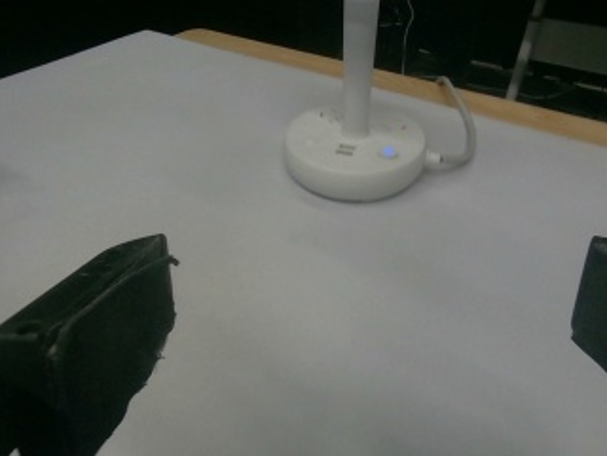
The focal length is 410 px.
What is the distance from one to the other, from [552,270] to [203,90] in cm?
39.7

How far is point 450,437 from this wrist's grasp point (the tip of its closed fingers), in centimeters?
13.0

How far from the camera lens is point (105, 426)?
6.6 cm

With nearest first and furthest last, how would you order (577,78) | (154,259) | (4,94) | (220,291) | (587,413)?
1. (154,259)
2. (587,413)
3. (220,291)
4. (4,94)
5. (577,78)

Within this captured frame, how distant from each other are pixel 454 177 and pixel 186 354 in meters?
0.244

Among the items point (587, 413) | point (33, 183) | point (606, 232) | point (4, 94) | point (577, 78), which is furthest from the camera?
point (577, 78)

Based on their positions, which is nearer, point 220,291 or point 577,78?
point 220,291

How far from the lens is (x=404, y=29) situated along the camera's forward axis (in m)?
1.767

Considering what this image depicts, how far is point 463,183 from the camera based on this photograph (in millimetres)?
330

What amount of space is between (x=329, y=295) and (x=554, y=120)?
36.9 centimetres

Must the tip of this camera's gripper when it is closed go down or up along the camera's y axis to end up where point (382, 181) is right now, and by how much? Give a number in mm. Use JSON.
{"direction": "up", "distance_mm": 41}

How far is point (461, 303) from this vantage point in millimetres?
243

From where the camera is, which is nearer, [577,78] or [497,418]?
[497,418]

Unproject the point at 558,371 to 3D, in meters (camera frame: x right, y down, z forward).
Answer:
(0.134, 0.075, 0.207)

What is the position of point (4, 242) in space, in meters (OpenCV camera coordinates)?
(-0.207, 0.010, 0.299)

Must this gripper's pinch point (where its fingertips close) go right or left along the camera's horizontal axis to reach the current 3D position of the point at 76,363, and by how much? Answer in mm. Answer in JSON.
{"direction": "left", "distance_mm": 48}

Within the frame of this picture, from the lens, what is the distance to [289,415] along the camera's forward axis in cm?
20.0

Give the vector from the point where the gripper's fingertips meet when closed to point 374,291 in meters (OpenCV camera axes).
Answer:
(0.028, 0.033, 0.141)

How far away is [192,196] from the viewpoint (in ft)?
1.084

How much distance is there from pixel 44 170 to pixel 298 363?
28.9cm

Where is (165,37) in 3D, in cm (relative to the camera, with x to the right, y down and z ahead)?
(-19.9, -27.9, 61.3)

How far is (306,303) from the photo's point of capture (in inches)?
9.79

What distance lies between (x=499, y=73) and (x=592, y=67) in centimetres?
49.0

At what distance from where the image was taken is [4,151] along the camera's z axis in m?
0.389

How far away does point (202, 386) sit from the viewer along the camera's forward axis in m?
0.213

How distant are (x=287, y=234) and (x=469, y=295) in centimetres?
12.8
